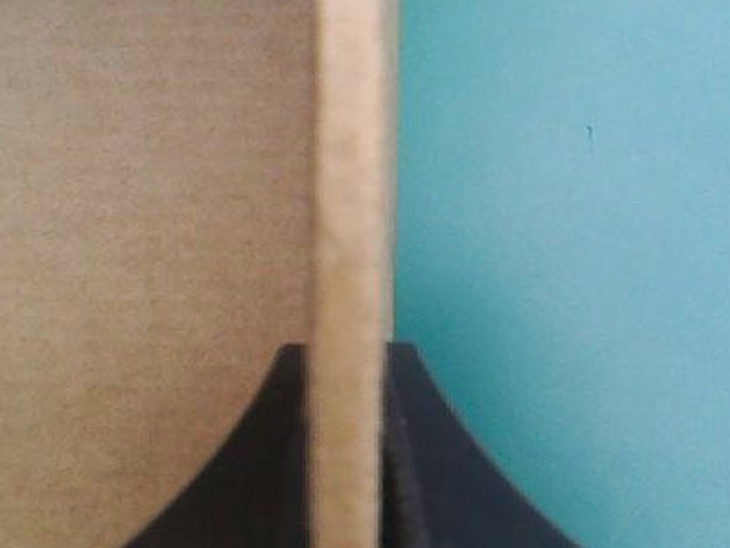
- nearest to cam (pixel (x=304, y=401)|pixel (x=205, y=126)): pixel (x=304, y=401)
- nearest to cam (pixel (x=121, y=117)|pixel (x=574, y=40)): pixel (x=121, y=117)
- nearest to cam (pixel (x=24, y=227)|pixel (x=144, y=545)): pixel (x=144, y=545)
